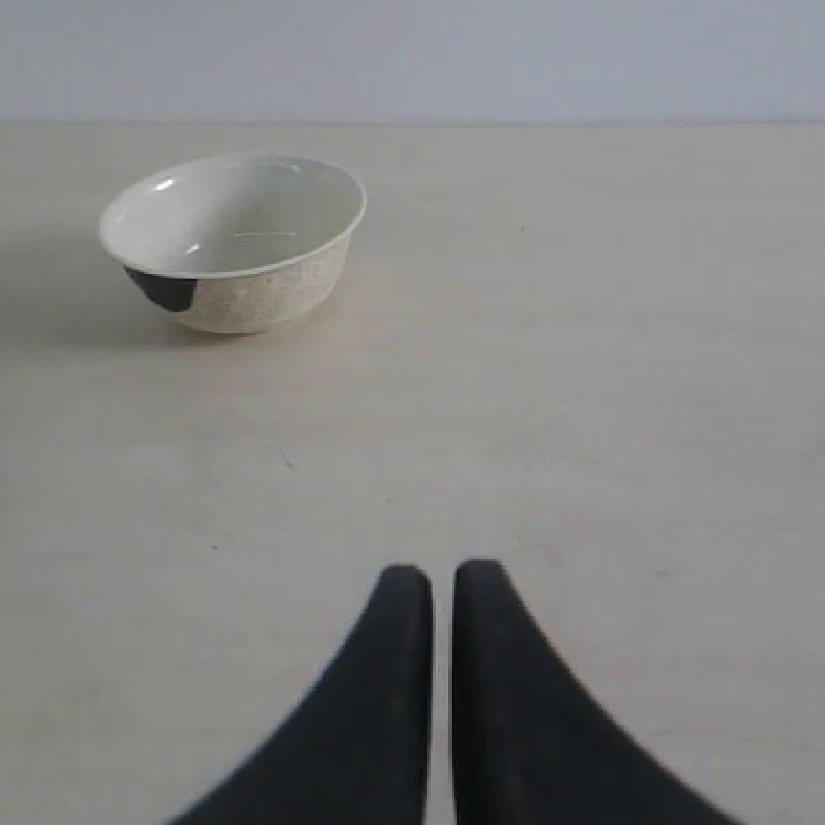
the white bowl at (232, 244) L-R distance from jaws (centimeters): 11 left
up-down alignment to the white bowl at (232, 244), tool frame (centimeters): 4 down
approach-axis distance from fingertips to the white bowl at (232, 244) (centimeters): 40
